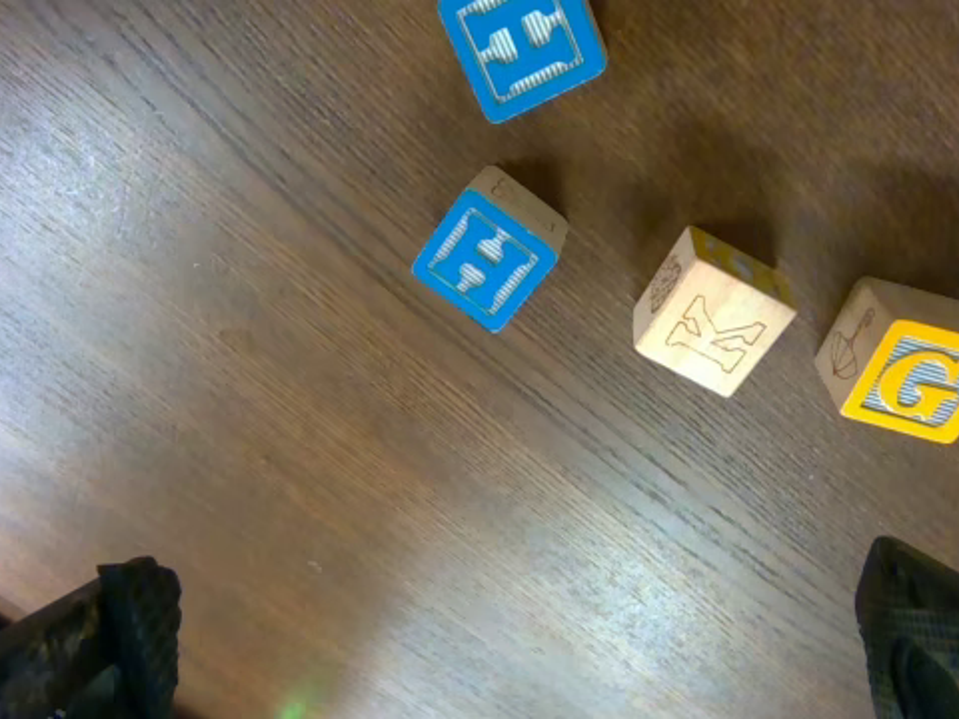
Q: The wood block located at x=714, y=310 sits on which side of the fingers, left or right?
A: Right.
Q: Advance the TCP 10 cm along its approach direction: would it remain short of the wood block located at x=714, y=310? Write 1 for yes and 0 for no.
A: 0
